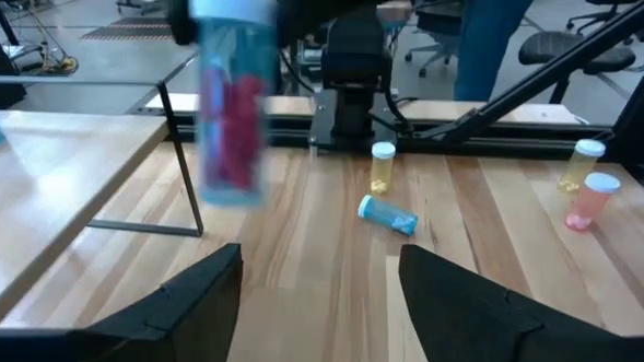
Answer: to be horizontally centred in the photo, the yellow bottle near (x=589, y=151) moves left.
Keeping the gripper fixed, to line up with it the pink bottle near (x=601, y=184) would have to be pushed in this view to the left.
